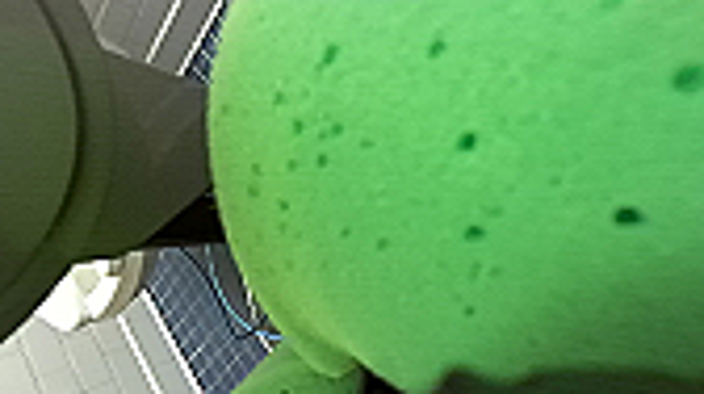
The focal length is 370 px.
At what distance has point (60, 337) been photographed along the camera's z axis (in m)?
0.95

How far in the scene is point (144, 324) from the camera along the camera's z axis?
1069 millimetres

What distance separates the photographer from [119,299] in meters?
0.61

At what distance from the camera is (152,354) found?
102.9cm

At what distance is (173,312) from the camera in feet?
3.58

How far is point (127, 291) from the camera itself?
0.60m

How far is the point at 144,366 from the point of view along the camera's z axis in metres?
1.00
